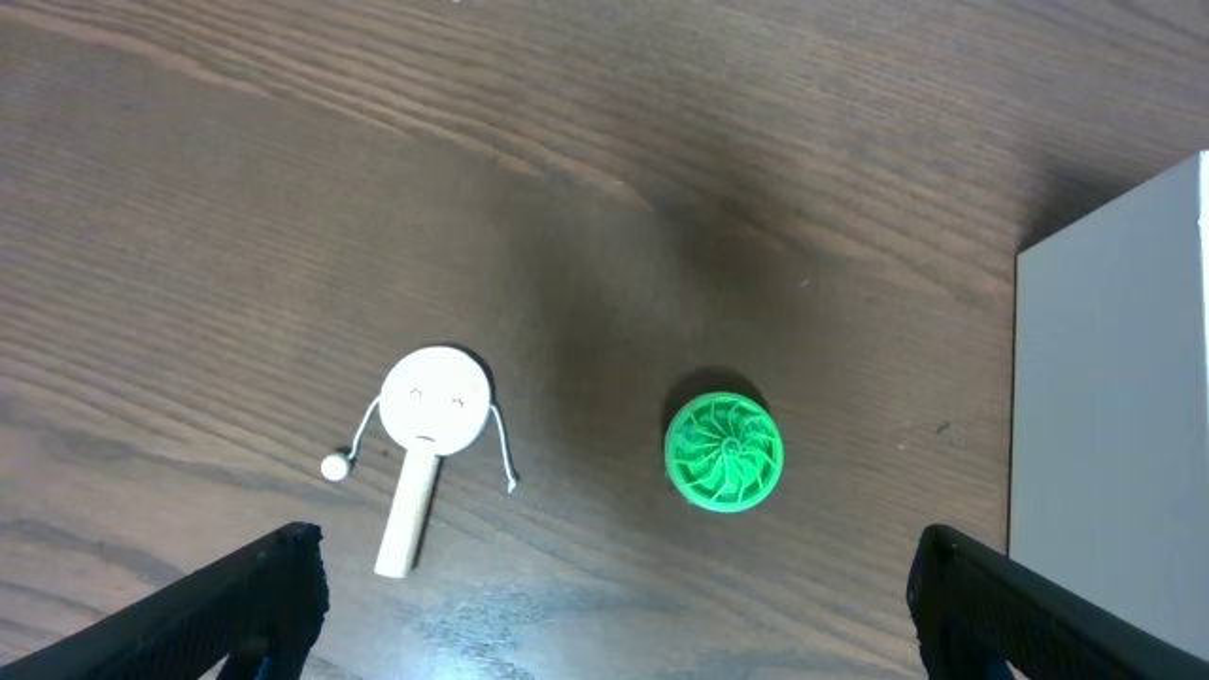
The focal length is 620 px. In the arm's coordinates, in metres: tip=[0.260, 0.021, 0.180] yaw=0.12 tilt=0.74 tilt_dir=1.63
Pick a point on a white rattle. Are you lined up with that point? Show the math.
White rattle: pixel (435, 403)
Spot straight below the gripper: (580, 533)
Error right in the picture ≈ -0.069 m
Error up in the picture ≈ 0.057 m
Picture right, in the arm's axes = (cos(yaw), sin(yaw)) = (cos(0.12), sin(0.12)) = (0.993, 0.120)
Picture up, in the arm's axes = (-sin(yaw), cos(yaw)) = (-0.120, 0.993)
Move = error right · picture right + error up · picture up = -0.069 · (0.993, 0.120) + 0.057 · (-0.120, 0.993) = (-0.075, 0.048) m
Goal = tip + move = (0.260, 0.021) + (-0.075, 0.048) = (0.185, 0.069) m
Length of the move = √((-0.075)² + 0.048²) = 0.089 m
Lined up (within 0.02 m)? 0.089 ≥ 0.02, so no
